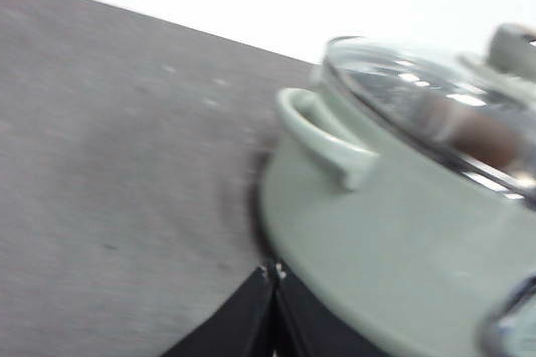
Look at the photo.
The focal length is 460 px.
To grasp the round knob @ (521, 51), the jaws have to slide right.
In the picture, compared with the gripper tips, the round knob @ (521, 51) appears higher.
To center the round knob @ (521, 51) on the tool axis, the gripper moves 0.147 meters to the right and 0.049 meters up.
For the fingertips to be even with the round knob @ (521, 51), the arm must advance 0.167 meters.
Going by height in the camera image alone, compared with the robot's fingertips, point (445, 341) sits lower.
